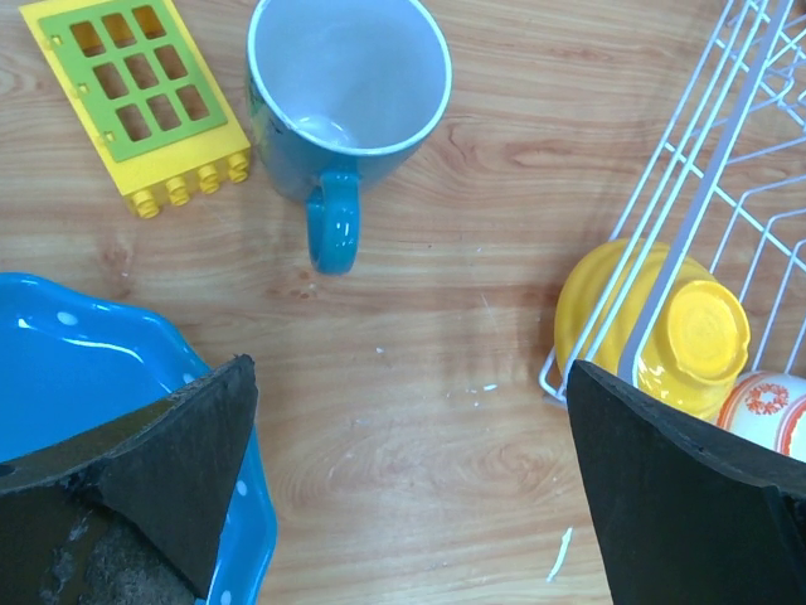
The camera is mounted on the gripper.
Q1. Identify whether the blue plate seen at x=15, y=362 is left or right of the gripper in the image.
A1. left

Q2. In a straight line, how far is the blue mug seen at x=349, y=57 from the fingertips, in mm?
A2. 179

Q3. How far is the blue plate seen at x=15, y=362 beyond where the jaws currently end, along the gripper axis, in mm?
A3. 35

